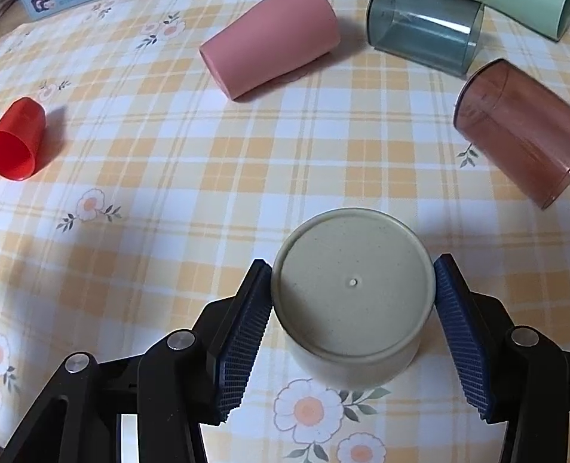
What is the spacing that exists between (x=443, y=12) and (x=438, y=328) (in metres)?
0.238

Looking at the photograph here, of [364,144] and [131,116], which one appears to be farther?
[131,116]

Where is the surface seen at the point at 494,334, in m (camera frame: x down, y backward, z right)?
(0.026, -0.075, 0.048)

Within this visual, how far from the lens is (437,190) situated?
0.237 meters

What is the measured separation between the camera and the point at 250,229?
0.816 feet

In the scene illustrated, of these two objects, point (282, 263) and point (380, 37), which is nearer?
point (282, 263)

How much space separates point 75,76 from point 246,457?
434 mm

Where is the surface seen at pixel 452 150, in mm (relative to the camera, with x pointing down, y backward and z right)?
(-59, -248, 123)

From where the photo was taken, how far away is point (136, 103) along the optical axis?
325 millimetres

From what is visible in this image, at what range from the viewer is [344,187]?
251 mm

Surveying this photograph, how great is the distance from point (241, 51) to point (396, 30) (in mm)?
131

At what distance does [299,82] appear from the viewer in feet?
0.985

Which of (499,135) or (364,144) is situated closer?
(499,135)

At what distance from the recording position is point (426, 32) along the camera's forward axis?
9.90 inches

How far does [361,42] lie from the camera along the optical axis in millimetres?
313

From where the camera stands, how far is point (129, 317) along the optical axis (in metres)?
0.236

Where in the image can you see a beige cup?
[354,296]

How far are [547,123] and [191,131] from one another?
0.268 meters
